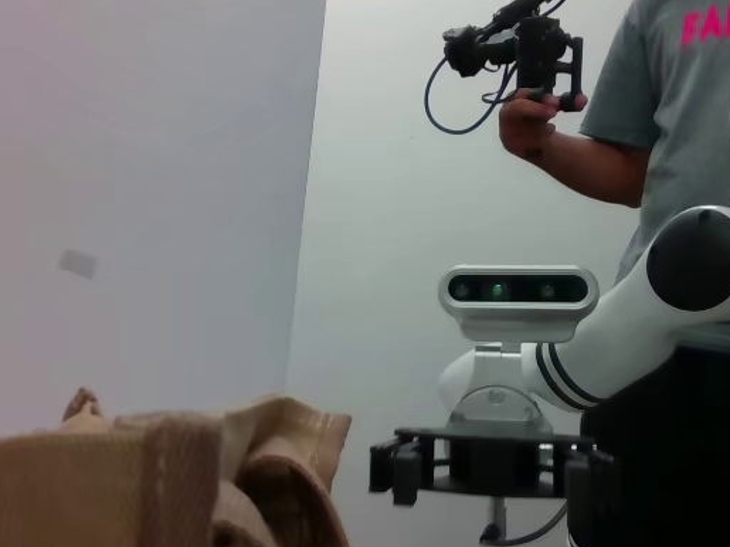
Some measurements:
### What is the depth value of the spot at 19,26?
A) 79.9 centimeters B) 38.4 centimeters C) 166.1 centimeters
A) 79.9 centimeters

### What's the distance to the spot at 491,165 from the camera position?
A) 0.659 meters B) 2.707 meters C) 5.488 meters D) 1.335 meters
B) 2.707 meters

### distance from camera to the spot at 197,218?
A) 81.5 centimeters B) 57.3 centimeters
A) 81.5 centimeters

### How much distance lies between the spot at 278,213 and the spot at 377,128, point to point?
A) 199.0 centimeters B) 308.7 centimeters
A) 199.0 centimeters

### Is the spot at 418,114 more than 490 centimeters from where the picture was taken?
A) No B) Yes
A) No

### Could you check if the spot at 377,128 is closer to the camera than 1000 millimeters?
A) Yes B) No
B) No

